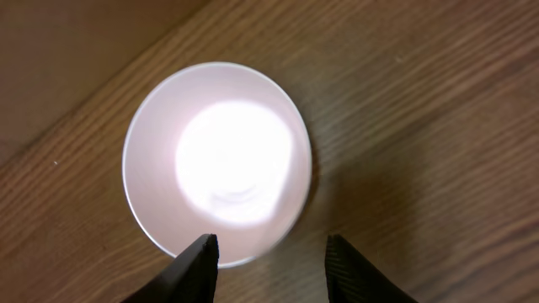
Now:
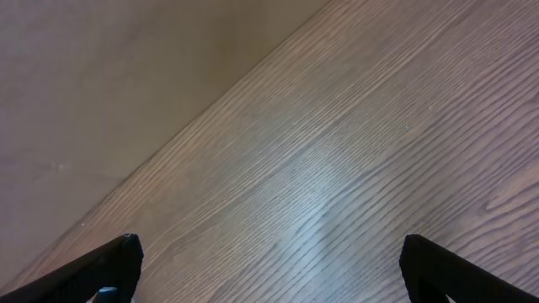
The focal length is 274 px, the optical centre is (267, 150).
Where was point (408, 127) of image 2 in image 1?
out of view
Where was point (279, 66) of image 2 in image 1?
out of view
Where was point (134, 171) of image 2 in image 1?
[44, 130]
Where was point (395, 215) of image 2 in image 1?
out of view
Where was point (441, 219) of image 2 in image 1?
out of view
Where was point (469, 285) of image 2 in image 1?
on the gripper
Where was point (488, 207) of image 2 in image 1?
out of view
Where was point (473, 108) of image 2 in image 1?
out of view
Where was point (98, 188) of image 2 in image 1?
out of view
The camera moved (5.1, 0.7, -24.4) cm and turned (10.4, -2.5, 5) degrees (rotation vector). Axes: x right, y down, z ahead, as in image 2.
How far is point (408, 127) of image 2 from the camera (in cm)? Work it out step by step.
Match in image 1: out of view, so can't triangulate
Depth by eye ≈ 38.1 cm
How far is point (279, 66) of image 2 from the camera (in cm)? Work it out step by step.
Match in image 1: out of view, so can't triangulate
Depth by eye ≈ 46.2 cm
